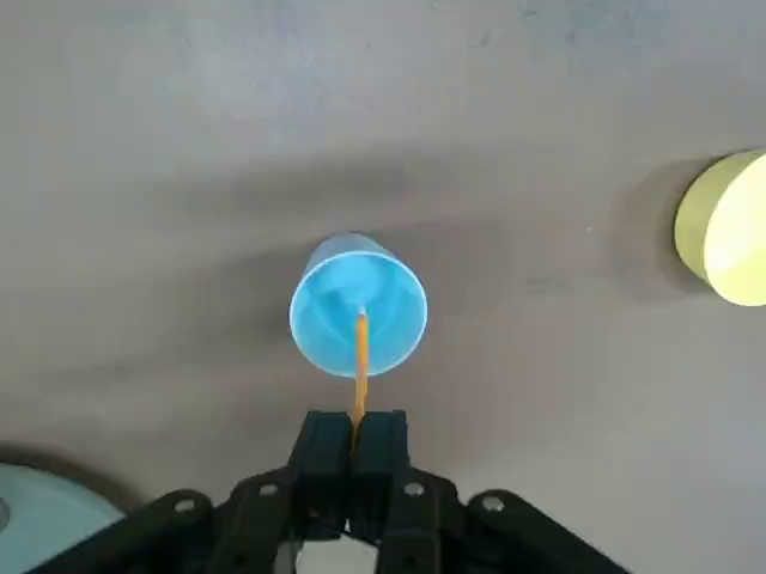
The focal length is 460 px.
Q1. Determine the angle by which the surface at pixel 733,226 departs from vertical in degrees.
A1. 87 degrees.

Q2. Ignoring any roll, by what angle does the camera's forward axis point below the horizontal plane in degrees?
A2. 68 degrees.

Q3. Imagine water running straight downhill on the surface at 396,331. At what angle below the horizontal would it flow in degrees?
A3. 84 degrees.

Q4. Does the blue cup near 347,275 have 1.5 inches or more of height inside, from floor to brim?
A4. Yep.

